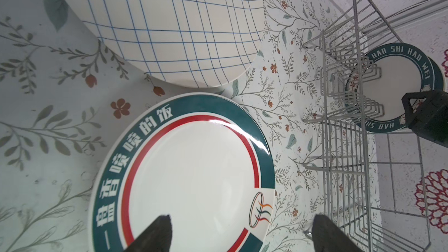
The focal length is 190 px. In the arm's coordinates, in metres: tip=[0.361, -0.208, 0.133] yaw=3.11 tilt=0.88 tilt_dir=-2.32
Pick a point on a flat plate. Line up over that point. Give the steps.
Flat plate: at (193, 179)
Spot straight below the gripper: (170, 186)
Offset right in the picture ≈ 0.026 m
Offset up in the picture ≈ 0.005 m
Picture right, in the arm's axes = (cos(yaw), sin(yaw)) = (cos(3.11), sin(3.11)) = (-1.000, 0.032)
Picture up, in the arm's axes = (-sin(yaw), cos(yaw)) = (-0.032, -1.000)
Move = offset right * picture right + offset up * picture up = 0.026 * (-1.000, 0.032) + 0.005 * (-0.032, -1.000) = (-0.026, -0.004) m
New position = tip + move = (0.361, -0.208) + (-0.026, -0.004) = (0.335, -0.212) m
Length of the move = sqrt((-0.026)^2 + (-0.004)^2) = 0.026 m
Already lined up (within 0.02 m)? 0.026 >= 0.02, so no
